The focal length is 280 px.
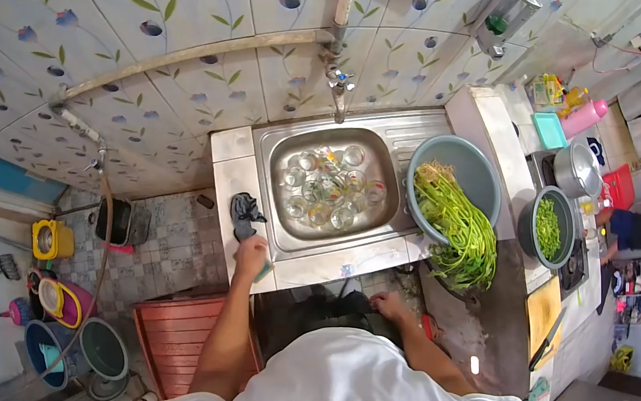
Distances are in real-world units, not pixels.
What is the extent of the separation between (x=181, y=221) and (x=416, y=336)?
1328 millimetres

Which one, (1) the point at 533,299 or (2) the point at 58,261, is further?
(2) the point at 58,261

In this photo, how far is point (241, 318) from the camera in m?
0.471

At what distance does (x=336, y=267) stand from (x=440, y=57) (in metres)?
0.639

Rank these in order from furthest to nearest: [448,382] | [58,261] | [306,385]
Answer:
[58,261]
[448,382]
[306,385]

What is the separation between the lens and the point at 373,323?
0.586 meters

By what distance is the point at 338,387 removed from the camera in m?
0.261

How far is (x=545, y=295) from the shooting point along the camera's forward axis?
2.087 feet

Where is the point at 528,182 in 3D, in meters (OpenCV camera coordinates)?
(0.660, -0.056, 0.704)

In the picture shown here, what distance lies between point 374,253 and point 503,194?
43.1cm

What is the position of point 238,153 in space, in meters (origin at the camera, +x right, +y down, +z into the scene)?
(-0.243, -0.140, 0.793)

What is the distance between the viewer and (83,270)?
1274 millimetres

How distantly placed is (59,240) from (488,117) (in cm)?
212.9

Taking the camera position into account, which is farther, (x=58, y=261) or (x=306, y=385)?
(x=58, y=261)

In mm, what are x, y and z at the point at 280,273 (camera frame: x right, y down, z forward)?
(-109, 203, 757)

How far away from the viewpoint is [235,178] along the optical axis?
800 mm

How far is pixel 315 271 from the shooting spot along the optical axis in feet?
2.497

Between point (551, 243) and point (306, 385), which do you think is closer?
point (306, 385)

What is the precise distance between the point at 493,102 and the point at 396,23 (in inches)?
19.00

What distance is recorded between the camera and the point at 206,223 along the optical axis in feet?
4.627

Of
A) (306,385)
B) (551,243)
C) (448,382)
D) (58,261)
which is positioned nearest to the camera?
(306,385)

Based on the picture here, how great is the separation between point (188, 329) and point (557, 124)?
1978mm

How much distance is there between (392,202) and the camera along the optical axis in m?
0.902
